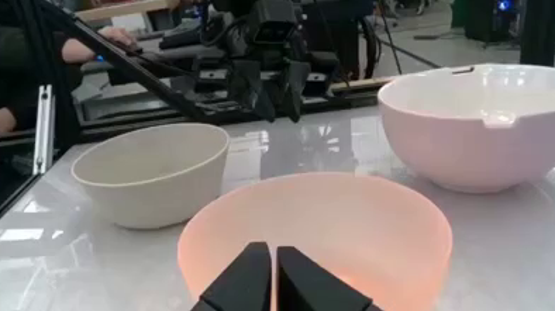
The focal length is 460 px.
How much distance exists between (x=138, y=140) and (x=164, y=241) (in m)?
0.161

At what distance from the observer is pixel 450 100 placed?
0.510 meters

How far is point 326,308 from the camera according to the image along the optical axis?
0.072m

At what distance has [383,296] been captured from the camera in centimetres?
27.7

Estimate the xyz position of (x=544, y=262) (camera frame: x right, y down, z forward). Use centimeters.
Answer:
(16.4, 6.7, 29.6)

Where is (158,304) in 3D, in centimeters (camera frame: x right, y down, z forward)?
(-7.7, 9.6, 28.3)

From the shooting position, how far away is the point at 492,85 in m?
0.499

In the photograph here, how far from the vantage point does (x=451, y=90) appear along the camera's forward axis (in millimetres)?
511

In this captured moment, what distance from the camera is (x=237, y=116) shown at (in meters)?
0.643

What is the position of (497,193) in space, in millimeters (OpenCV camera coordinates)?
(175, 31, 385)

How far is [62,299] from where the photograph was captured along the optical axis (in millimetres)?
295

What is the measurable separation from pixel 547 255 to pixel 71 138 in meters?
0.583

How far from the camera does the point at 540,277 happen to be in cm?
28.3

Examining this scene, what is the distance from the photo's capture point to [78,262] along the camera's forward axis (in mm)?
341
